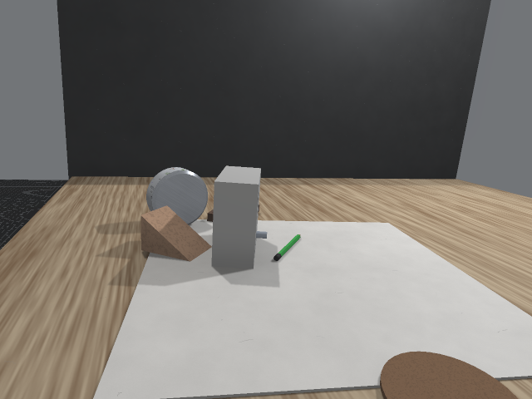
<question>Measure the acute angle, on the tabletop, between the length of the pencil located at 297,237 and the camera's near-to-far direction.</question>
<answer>21°</answer>
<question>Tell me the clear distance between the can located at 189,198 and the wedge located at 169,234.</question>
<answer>30 mm</answer>
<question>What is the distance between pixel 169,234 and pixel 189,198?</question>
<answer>103 mm</answer>
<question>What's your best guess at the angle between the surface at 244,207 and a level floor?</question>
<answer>90°</answer>
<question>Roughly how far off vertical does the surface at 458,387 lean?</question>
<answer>90°</answer>
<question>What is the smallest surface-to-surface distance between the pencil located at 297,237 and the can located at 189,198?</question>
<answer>143 mm</answer>
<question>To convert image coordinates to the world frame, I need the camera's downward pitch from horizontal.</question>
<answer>14°</answer>
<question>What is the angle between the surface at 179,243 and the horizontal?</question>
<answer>33°</answer>
